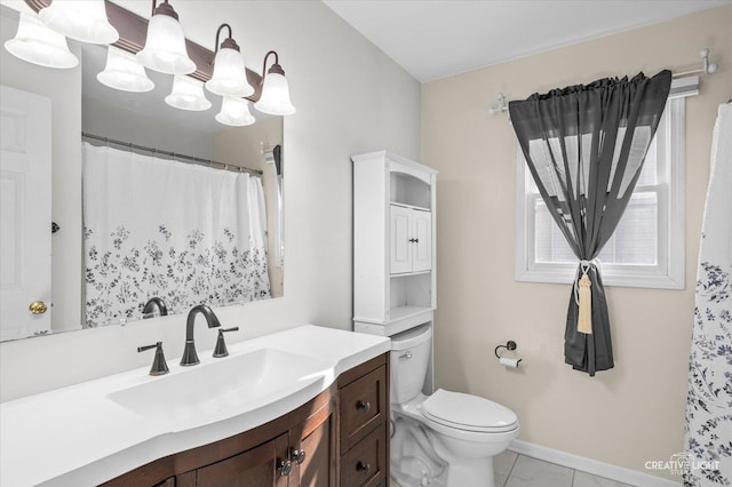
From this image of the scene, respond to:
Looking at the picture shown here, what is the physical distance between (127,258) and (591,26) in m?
2.59

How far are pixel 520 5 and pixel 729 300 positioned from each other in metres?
1.76

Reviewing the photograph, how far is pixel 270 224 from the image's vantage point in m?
1.67

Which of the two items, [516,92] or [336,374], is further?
[516,92]

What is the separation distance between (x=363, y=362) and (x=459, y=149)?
1.85 meters

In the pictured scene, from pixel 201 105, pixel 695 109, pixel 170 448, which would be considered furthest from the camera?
pixel 695 109

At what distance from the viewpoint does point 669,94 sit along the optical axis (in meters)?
2.04

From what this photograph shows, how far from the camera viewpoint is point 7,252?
3.15ft

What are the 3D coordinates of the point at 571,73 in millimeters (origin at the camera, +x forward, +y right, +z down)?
(2361, 1261, -1043)

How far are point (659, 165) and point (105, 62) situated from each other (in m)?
2.61

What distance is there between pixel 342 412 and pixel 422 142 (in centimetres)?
214

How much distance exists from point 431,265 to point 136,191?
175 centimetres

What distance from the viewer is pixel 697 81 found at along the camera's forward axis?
1.97 metres

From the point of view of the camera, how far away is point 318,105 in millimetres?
1943

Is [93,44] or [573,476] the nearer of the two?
[93,44]

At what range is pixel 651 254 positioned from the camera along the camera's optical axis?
214 cm

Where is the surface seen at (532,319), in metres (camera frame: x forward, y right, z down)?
(2.46, 1.07, 0.49)

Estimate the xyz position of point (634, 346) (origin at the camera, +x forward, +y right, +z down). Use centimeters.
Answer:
(216, 151, 58)

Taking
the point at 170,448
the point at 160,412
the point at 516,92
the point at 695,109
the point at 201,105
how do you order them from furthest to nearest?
1. the point at 516,92
2. the point at 695,109
3. the point at 201,105
4. the point at 160,412
5. the point at 170,448

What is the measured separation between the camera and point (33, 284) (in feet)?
3.31

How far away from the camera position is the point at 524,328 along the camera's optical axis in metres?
2.49

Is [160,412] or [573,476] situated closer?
[160,412]

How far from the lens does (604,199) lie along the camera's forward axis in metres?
2.15
